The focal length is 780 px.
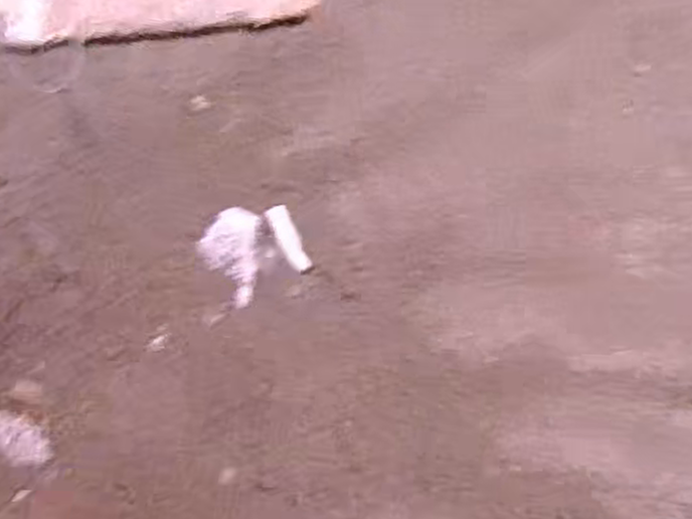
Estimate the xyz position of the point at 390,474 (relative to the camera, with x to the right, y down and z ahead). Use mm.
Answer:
(28, 132, 485)

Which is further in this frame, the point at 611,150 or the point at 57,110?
the point at 57,110

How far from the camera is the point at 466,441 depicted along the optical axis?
0.483 meters

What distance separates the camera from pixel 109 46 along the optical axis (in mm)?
540

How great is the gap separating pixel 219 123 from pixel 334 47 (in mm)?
90

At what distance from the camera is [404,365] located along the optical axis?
487mm

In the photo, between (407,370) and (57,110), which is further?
(57,110)

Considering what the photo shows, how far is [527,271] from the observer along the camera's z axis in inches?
19.07

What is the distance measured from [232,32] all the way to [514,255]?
0.239 metres

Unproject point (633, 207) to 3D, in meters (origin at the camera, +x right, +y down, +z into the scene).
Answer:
(0.177, -0.032, 0.468)

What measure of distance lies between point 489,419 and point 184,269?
209 mm

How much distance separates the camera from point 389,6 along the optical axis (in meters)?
0.508

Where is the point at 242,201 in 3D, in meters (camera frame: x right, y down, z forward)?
(-0.065, -0.037, 0.499)

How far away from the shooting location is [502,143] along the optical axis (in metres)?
0.492

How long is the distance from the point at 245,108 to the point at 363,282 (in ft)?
0.457

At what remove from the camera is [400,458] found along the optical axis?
19.08 inches

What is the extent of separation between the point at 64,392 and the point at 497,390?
0.264 meters

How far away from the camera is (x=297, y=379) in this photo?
47.7 cm

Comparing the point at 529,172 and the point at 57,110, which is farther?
the point at 57,110

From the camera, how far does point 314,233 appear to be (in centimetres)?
49.5

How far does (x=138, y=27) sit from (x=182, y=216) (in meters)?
0.144
